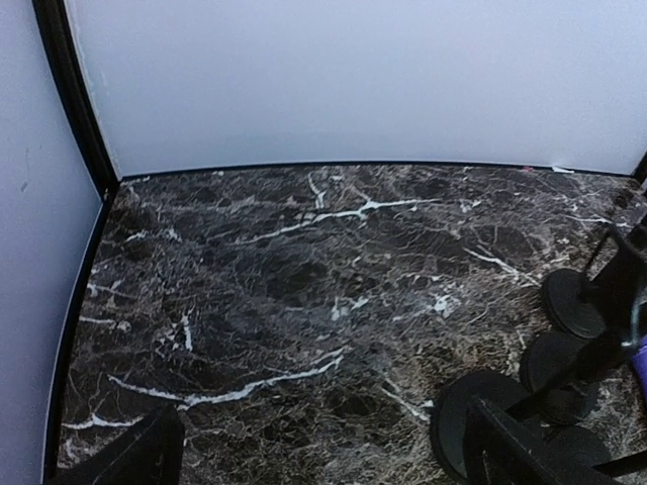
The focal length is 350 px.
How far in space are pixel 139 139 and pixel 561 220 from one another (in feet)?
2.179

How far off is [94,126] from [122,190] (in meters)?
0.105

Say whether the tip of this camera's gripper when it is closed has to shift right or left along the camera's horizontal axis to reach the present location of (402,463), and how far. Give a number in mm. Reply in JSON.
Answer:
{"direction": "right", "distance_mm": 72}

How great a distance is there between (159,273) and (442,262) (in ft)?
1.066

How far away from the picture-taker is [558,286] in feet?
1.166

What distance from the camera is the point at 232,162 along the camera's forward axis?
1.671ft

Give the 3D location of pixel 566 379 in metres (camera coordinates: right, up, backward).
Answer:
(0.161, -0.086, -0.169)

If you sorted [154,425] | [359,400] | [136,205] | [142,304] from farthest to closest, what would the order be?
[136,205]
[142,304]
[359,400]
[154,425]

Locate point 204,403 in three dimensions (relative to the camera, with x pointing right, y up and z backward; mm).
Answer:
(-97, -140, -272)

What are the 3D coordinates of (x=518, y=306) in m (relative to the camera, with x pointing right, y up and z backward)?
(0.238, -0.073, -0.354)

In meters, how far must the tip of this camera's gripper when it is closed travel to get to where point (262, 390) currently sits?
0.213

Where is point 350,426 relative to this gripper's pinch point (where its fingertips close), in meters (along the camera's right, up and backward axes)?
(0.028, -0.103, -0.176)

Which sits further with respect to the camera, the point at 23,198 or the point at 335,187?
the point at 335,187

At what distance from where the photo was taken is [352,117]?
1.569 ft

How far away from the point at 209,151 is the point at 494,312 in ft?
1.446

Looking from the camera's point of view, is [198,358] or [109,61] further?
[109,61]

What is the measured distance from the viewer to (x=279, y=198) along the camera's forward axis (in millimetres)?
444

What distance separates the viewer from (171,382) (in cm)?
28.2

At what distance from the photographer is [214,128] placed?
18.16 inches

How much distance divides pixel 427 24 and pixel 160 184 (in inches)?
16.72

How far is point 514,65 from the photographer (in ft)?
1.381

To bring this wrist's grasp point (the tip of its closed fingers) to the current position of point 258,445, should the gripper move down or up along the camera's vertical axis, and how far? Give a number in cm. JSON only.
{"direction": "down", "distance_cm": 11.4}

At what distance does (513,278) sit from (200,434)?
1.260 ft

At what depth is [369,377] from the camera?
299 millimetres

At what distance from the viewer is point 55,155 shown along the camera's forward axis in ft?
1.142

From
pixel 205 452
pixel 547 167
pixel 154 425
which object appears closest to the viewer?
pixel 154 425

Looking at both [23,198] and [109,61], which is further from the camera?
[109,61]
